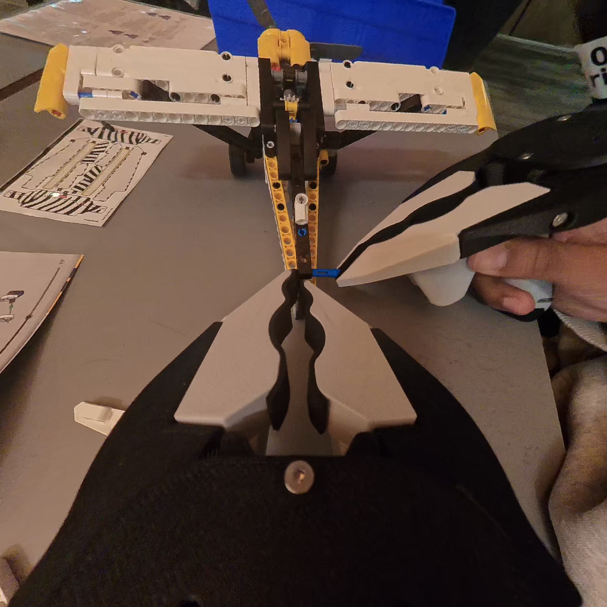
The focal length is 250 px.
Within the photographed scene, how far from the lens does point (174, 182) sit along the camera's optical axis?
248 mm

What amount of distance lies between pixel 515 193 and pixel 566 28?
469.9cm

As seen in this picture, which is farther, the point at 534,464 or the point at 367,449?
the point at 534,464

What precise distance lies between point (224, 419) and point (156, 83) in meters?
0.205

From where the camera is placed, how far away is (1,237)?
20.0cm

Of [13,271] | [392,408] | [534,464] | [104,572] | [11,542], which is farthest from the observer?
[13,271]

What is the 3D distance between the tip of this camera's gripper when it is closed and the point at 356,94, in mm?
132

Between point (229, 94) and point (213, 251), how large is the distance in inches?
4.18

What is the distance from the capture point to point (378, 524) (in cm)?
4.4

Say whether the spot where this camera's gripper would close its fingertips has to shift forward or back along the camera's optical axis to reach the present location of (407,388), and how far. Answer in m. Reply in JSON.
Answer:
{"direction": "back", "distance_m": 0.080}

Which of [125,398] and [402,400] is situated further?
[125,398]

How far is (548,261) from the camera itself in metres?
0.126

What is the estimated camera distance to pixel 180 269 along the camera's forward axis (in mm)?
201

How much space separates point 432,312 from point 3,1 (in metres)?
4.174

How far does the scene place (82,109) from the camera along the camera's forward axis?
14.4 cm

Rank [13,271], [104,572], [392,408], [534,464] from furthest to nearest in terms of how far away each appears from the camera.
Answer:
[13,271] → [534,464] → [392,408] → [104,572]

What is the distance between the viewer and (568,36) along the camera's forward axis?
273.6cm

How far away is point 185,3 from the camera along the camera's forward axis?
64.31 inches

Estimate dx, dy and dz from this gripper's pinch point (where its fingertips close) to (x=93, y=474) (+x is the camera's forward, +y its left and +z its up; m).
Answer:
(-0.098, 0.045, -0.051)

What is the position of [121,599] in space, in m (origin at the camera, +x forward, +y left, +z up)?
(0.037, 0.026, -0.043)

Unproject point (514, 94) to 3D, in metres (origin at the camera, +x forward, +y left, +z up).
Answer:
(2.153, -1.782, 1.766)

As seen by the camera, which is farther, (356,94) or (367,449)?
(356,94)

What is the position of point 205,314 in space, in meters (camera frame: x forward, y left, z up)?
(0.184, 0.071, -0.008)

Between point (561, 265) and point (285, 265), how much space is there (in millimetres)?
144

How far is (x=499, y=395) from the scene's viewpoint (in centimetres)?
17.3

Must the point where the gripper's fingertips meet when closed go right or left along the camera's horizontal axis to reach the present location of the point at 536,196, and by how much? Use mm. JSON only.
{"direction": "right", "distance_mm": 102}

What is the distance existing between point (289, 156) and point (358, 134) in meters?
0.070
